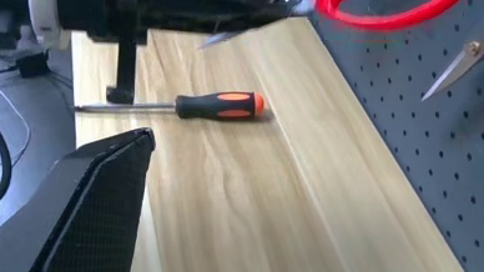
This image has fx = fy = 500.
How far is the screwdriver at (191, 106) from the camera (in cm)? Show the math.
Physical size ≈ 16.9 cm
Edge pixels: (80, 106), (265, 106)
Size in pixels = 265 - 80 = 185 px
Distance from the camera = focal length * physical size / size in pixels = 500 * 16.9 / 185 = 45.7 cm
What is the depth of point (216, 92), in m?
0.47
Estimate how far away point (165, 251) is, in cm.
35.9
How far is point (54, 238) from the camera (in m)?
0.07
